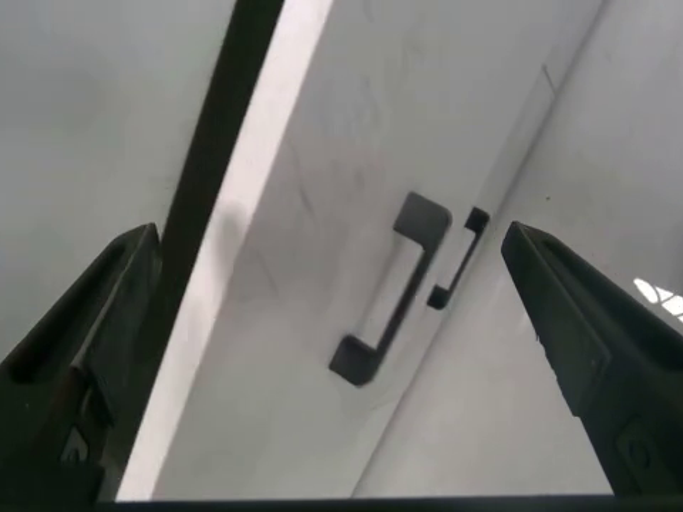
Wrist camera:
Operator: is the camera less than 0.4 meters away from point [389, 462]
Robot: No.
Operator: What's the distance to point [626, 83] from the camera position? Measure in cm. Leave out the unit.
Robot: 52.2
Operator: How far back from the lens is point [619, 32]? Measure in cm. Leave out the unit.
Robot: 40.3
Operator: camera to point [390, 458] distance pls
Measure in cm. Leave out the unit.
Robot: 64.0
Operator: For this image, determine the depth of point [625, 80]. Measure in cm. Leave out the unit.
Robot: 52.3
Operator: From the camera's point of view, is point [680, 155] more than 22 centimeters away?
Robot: Yes.
